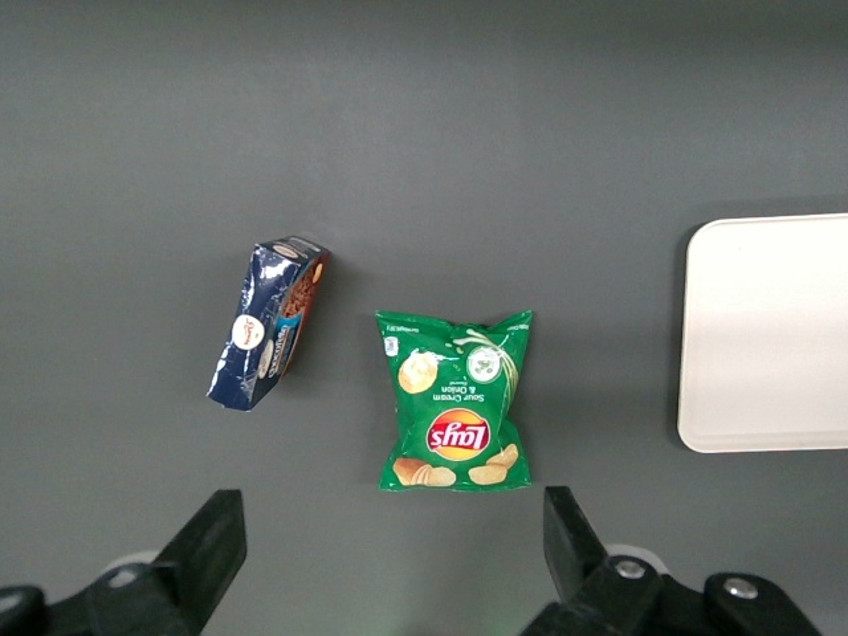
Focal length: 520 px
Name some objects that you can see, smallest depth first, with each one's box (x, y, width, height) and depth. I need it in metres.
- dark blue cookie package: [207, 236, 123, 175]; 0.448 m
- green chip bag: [376, 310, 157, 182]; 0.516 m
- white tray: [678, 213, 170, 240]; 0.565 m

